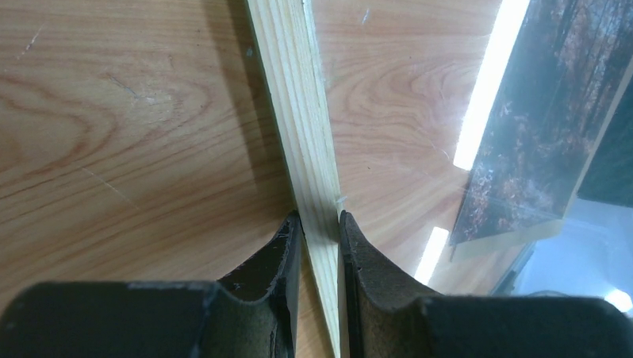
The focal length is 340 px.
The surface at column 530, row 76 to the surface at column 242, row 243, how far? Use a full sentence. The straight-line distance between the surface at column 530, row 76 and the surface at column 242, row 243 is 12.3in.
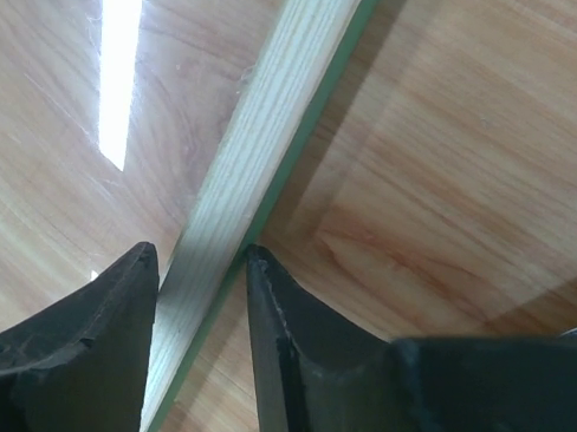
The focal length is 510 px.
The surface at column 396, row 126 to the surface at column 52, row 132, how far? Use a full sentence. The straight-line distance between the surface at column 396, row 126 and the surface at column 52, row 132 is 4.4in.
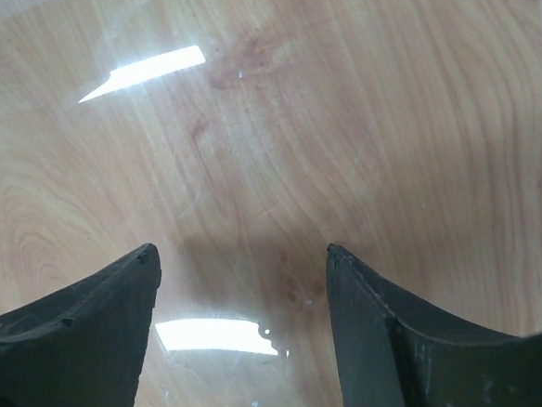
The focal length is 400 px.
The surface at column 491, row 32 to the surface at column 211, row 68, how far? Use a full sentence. The straight-line distance between the surface at column 491, row 32 and the surface at column 211, row 68 is 3.9in.
